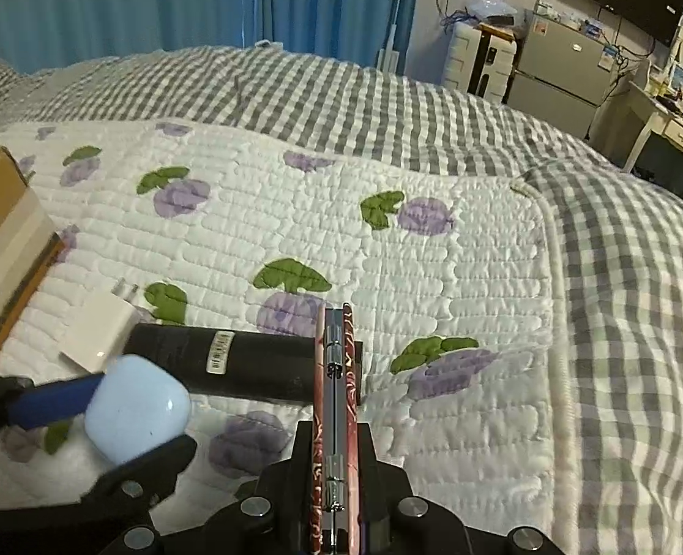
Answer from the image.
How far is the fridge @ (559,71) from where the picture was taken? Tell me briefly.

The camera sees the fridge @ (559,71) at a depth of 1.242 metres.

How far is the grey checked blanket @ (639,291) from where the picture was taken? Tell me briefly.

The camera sees the grey checked blanket @ (639,291) at a depth of 0.170 metres.

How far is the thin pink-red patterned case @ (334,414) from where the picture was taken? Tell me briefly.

The camera sees the thin pink-red patterned case @ (334,414) at a depth of 0.089 metres.

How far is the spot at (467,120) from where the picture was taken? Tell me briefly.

The camera sees the spot at (467,120) at a depth of 0.410 metres.

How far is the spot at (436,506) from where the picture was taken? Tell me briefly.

The camera sees the spot at (436,506) at a depth of 0.068 metres.

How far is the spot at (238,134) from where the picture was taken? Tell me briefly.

The camera sees the spot at (238,134) at a depth of 0.328 metres.

